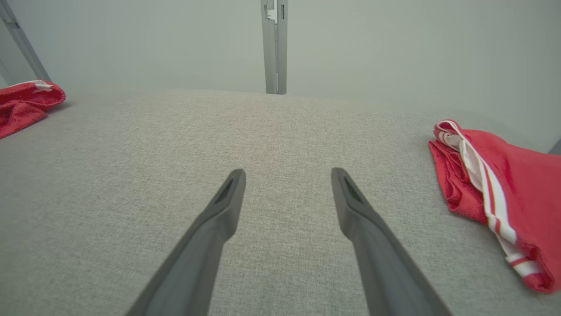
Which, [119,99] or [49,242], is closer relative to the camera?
[49,242]

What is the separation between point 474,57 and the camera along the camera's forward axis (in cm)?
57.3

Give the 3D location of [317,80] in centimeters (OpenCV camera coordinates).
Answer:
(12.3, -24.6, 69.1)

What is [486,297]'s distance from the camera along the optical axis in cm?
14.9

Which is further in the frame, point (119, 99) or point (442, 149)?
point (119, 99)

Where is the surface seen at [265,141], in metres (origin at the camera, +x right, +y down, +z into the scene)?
(-0.019, -0.020, 0.284)

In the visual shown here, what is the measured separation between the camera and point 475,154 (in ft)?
0.716

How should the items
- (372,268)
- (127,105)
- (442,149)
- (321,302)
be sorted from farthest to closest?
(127,105)
(442,149)
(321,302)
(372,268)

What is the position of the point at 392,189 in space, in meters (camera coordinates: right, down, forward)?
(0.117, 0.034, 0.222)

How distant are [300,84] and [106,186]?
60.9cm

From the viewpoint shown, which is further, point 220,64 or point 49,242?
point 220,64

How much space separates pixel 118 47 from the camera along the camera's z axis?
2.323 feet

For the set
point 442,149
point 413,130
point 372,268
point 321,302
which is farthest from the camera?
point 413,130

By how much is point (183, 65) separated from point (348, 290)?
79.6cm

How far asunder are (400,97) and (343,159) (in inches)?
21.86

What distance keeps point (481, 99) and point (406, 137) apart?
57.8cm

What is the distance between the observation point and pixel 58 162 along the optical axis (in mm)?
255

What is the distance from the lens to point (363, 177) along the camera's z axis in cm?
23.7

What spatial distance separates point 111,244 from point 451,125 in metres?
0.372

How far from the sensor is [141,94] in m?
0.418

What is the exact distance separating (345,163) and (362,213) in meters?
0.180

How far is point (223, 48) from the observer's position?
26.49 inches

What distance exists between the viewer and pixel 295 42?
63.4 centimetres
